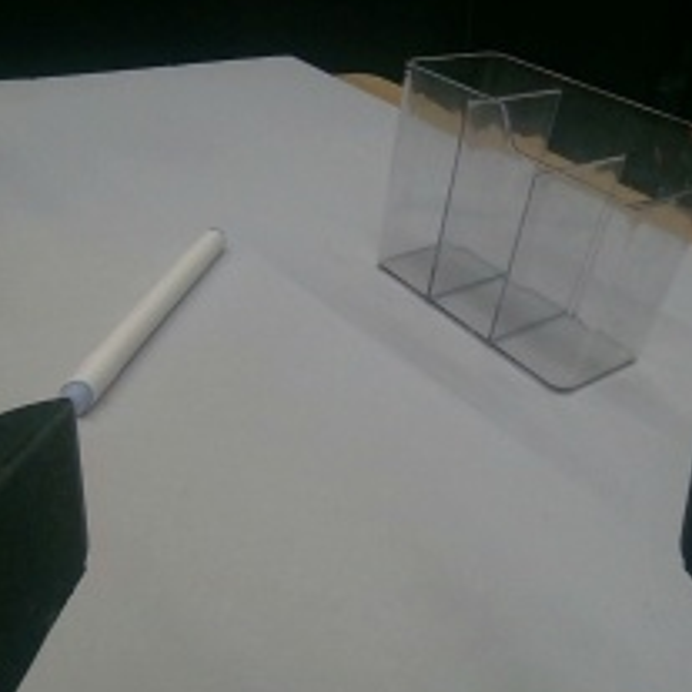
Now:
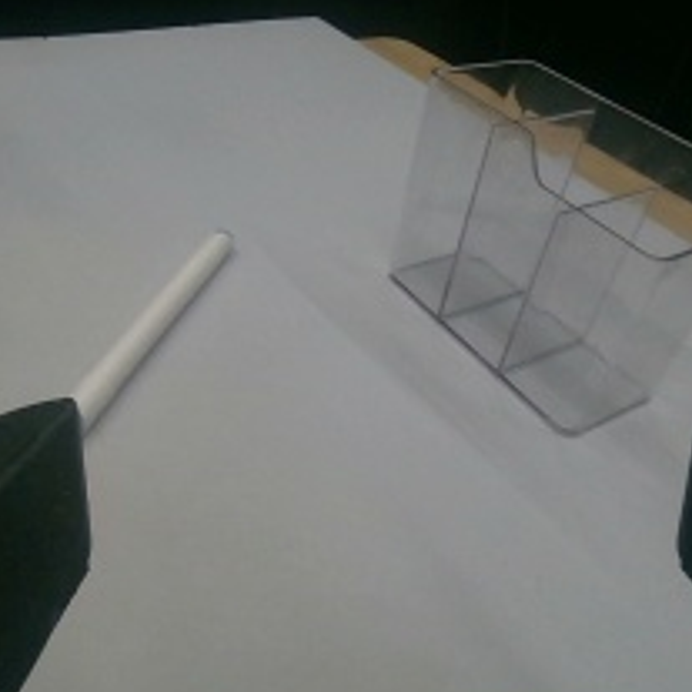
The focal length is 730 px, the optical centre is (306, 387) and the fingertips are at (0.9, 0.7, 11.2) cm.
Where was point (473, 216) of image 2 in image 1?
[451, 212]
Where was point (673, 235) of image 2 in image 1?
[644, 195]
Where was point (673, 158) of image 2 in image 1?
[638, 127]
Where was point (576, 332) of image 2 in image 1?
[560, 305]
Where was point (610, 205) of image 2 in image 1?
[584, 169]
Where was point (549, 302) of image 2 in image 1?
[531, 277]
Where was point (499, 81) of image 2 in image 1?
[471, 75]
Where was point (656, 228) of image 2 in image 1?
[628, 190]
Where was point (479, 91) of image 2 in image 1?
[452, 81]
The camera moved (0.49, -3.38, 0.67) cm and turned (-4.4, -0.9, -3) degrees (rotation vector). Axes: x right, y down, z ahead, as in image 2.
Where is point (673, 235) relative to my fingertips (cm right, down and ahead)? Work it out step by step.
Match in image 1: (644, 195)
Lens distortion: small
Corrected for the turn = (644, 195) rotated by (4.4, 0.9, 3) degrees = (677, 151)
Shift in y = 151 - 235 = -84 px
Pixels from centre = 151 - 387 = -236 px
Depth = (focal length × move down - pixels from centre × move ahead) / shift = (730 × (-3.38) - (-236) × 0.67) / (-84) = (-2467.4 - (-158.12)) / (-84) = -2309.28 / (-84) = 27.5 cm
Right of the camera = (x - centre x) × depth / focal length = (673 - 306) × 27.5 / 730 = 13.8 cm
Down from the camera = (y - centre y) × depth / focal length = (235 - 387) × 27.5 / 730 = -5.7 cm
From the fingertips = (right, down, depth) - fingertips = (13.8, -5.7, 27.5) - (0.9, 0.7, 11.2) = (12.9, -6.4, 16.3) cm
Would closing now pinch that exact spot? no
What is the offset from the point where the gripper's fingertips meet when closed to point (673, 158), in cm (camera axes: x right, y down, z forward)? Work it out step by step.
Match in image 1: (638, 127)
Lens distortion: small
Corrected for the turn = (638, 127) rotated by (4.4, 0.9, 3) degrees = (678, 79)
Shift in y = 79 - 158 = -79 px
Pixels from centre = 79 - 387 = -308 px
Depth = (focal length × move down - pixels from centre × move ahead) / shift = (730 × (-3.38) - (-308) × 0.67) / (-79) = (-2467.4 - (-206.36)) / (-79) = -2261.04 / (-79) = 28.6 cm
Right of the camera = (x - centre x) × depth / focal length = (673 - 306) × 28.6 / 730 = 14.4 cm
Down from the camera = (y - centre y) × depth / focal length = (158 - 387) × 28.6 / 730 = -9.0 cm
From the fingertips = (right, down, depth) - fingertips = (14.4, -9.0, 28.6) - (0.9, 0.7, 11.2) = (13.5, -9.7, 17.4) cm
Would closing now pinch that exact spot? no
